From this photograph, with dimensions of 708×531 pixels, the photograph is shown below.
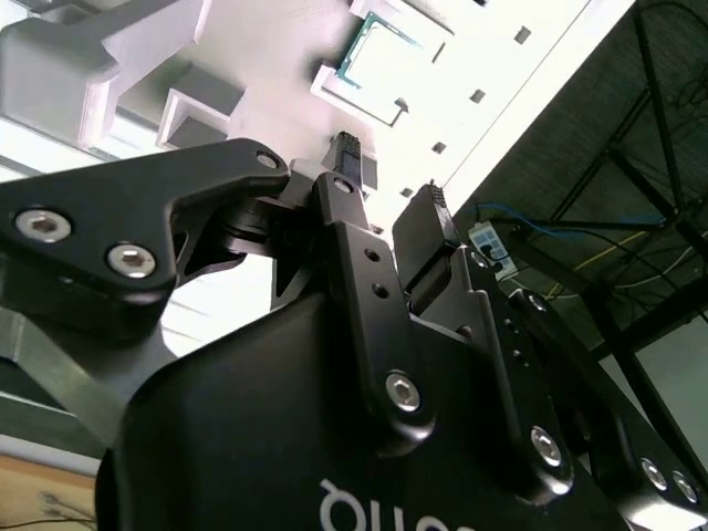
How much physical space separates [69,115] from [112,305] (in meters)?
0.101

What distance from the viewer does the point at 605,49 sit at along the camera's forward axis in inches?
39.74

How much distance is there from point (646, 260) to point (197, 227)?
5.317ft

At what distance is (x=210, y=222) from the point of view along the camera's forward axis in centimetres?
10.8

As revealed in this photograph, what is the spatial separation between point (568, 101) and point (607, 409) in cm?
118.4

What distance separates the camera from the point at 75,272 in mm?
62

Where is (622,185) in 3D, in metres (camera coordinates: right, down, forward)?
(0.758, -0.220, 1.217)

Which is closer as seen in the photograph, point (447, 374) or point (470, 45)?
point (447, 374)

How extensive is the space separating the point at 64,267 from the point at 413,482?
59 mm

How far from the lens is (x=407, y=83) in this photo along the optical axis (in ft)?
0.833

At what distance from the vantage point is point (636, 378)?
111.8 cm

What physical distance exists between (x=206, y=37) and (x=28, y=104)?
5.53 inches

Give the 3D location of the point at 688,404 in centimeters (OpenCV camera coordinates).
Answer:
(88.0, 36.7, 113.0)

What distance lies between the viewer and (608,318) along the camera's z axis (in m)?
1.275

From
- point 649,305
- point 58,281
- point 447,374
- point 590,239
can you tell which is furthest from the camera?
point 649,305

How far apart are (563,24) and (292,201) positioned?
222 millimetres

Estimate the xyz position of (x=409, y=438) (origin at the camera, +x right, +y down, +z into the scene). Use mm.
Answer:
(9, 26, 65)

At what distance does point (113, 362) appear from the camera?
0.217 ft

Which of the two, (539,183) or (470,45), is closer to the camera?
(470,45)

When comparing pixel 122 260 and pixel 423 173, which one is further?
pixel 423 173

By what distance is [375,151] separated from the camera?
28.9 centimetres

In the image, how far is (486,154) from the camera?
295 mm

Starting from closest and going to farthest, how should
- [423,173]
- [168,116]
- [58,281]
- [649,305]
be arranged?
1. [58,281]
2. [168,116]
3. [423,173]
4. [649,305]
